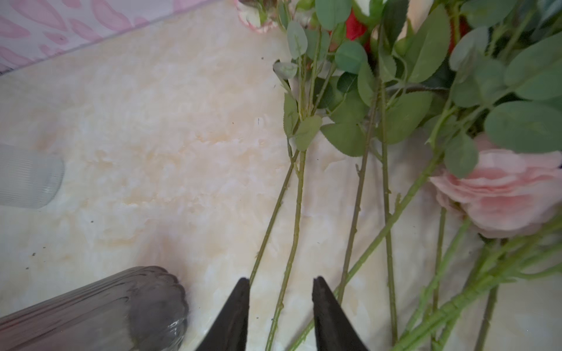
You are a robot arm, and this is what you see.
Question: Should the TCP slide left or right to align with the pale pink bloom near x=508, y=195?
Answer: right

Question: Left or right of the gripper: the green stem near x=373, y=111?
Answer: right

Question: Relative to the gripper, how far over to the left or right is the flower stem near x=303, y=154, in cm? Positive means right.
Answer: 2.7

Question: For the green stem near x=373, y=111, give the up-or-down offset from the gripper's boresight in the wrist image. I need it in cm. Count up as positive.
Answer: 5.5

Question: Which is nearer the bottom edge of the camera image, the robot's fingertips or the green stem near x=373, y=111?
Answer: the robot's fingertips

